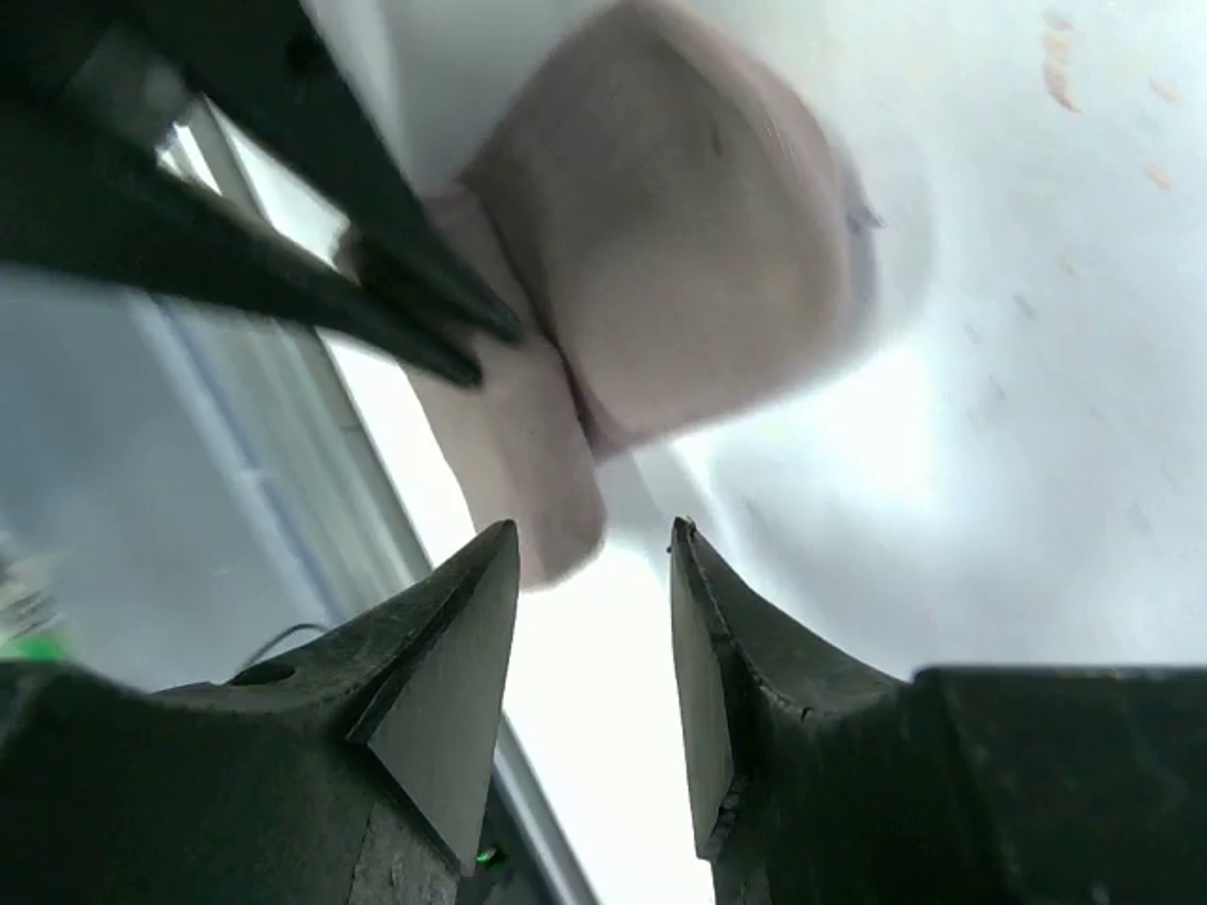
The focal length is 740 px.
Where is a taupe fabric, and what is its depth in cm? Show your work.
Location: (655, 193)
Edges: (431, 418), (805, 111)
Span in the image = √((805 - 431)² + (418 - 111)²) = 484 px
Actual span ≈ 10.5 cm
Distance = focal length × actual span / span in the image = 740 × 10.5 / 484 = 16.1 cm
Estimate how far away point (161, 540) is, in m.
0.399
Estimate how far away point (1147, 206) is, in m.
0.119
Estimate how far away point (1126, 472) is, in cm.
13.8
